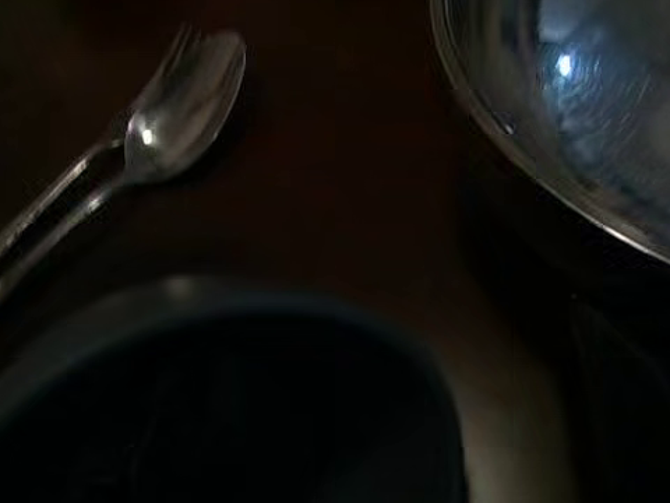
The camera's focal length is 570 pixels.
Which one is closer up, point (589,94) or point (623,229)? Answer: point (623,229)
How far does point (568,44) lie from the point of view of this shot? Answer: 5.7 in
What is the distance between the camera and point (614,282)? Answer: 3.8 in
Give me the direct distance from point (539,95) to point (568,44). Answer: 0.7 in
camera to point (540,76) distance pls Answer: 5.6 in
